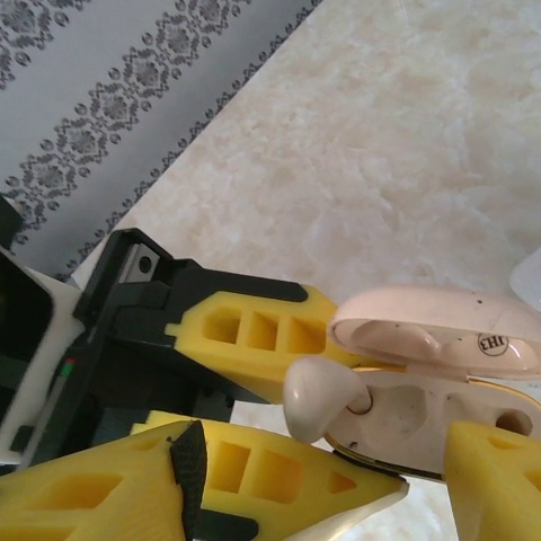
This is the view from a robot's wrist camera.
What horizontal direction, left or right, takes the charging case seen at x=448, y=337 to the white earbud seen at x=319, y=386 in this picture?
=> left
In which vertical direction within the image would the gripper move away from the white earbud seen at x=319, y=386?
=> down
